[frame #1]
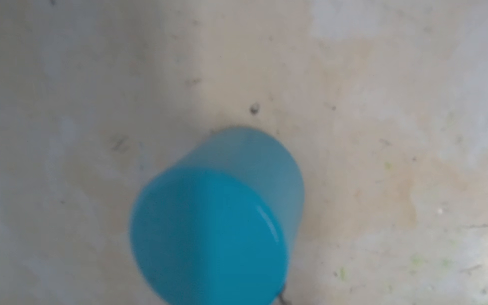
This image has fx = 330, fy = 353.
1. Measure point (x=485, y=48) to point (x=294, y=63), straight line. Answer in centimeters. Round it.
4 centimetres
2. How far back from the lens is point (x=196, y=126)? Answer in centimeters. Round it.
8 centimetres
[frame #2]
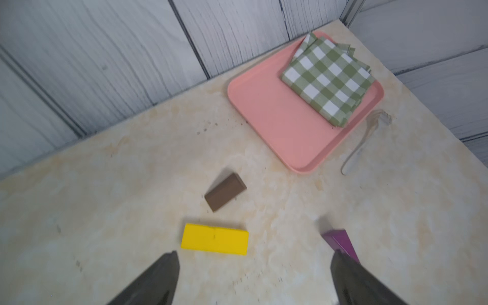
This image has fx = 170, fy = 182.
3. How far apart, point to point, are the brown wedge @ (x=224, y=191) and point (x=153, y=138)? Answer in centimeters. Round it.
14 centimetres
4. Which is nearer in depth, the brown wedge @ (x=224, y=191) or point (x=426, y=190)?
the brown wedge @ (x=224, y=191)
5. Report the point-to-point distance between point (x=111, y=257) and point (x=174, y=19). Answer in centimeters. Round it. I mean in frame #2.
32 centimetres
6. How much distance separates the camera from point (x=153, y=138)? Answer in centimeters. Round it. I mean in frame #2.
28 centimetres
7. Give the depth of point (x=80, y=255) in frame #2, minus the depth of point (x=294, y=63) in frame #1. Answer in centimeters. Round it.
14 centimetres
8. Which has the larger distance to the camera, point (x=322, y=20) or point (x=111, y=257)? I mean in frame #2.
point (x=322, y=20)
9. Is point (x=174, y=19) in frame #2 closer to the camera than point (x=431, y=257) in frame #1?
no
